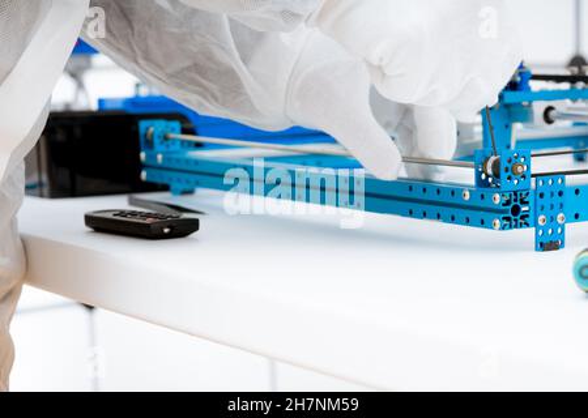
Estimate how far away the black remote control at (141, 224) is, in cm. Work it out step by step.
Opposite edges: (84, 214), (198, 230)
Real size across the view ≈ 8.4 cm
Size in pixels = √((198 − 84)² + (230 − 214)²) = 115 px
Focal length ≈ 1600 px
Depth = focal length × real size / size in pixels = 1600 × 8.4 / 115 = 116.9 cm
